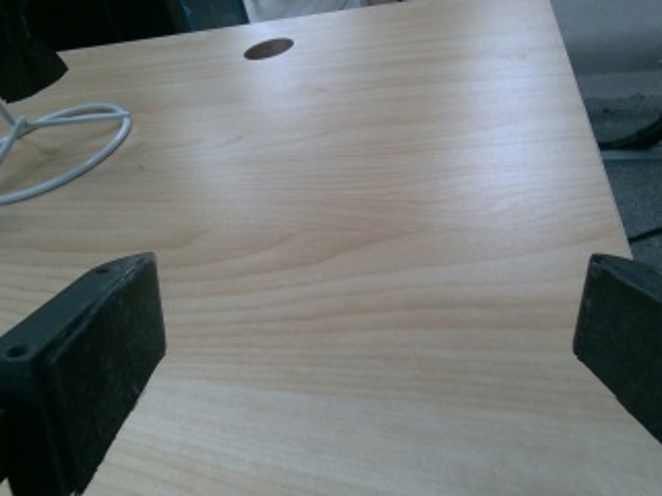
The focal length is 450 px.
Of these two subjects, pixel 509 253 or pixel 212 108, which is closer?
pixel 509 253

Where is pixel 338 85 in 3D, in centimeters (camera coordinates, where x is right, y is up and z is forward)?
(0.6, 12.3, 34.1)

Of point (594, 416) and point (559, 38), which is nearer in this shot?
point (594, 416)

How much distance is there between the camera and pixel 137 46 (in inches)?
20.71

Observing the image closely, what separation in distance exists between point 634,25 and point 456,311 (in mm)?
2089

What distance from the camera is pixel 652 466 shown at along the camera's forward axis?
0.420ft

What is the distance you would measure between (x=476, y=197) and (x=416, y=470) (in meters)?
0.133

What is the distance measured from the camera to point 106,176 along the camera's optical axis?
311 mm

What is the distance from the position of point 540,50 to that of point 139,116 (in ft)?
1.036

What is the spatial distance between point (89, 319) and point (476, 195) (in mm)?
192

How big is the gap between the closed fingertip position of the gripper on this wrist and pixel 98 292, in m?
0.061

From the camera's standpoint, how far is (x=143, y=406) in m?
0.175

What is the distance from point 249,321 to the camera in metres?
0.195

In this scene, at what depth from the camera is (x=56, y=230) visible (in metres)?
0.274

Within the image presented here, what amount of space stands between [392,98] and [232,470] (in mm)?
251

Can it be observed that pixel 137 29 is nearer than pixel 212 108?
No

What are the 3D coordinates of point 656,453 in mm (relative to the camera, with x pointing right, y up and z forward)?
(96, -60, 131)

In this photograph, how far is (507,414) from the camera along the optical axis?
0.146 meters

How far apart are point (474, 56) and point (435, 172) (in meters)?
0.142

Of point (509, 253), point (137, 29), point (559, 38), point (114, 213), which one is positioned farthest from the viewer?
point (137, 29)

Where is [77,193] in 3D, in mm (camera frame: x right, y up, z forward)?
(-171, 37, 302)

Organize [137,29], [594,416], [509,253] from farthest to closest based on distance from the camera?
[137,29], [509,253], [594,416]

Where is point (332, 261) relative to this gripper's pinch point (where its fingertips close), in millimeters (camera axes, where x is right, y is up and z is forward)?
(-9, 0, 98)

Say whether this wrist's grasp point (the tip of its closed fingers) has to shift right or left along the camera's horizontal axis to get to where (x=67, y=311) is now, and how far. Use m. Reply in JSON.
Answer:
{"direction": "left", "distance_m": 0.050}

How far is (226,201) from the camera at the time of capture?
0.854 feet

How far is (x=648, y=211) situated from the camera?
1079 mm

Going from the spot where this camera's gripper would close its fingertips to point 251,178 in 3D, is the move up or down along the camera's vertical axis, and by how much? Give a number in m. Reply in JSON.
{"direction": "up", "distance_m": 0.048}
